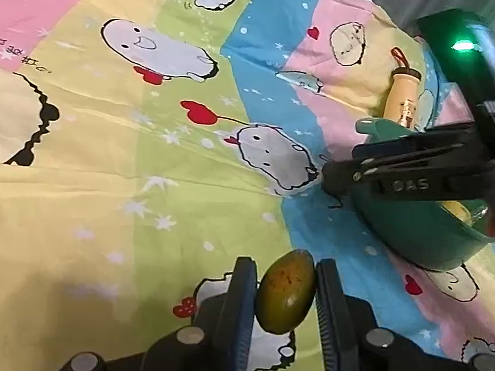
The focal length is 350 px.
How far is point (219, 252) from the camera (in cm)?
22.3
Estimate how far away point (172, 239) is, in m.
0.208
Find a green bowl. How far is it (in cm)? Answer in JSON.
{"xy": [416, 231], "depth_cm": 31.2}
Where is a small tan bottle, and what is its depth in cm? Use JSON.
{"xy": [401, 93], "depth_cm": 69.7}
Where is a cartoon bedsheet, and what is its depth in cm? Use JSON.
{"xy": [59, 179], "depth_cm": 18.4}
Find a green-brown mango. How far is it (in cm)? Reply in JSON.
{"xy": [287, 291], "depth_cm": 10.7}
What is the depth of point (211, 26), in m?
0.531
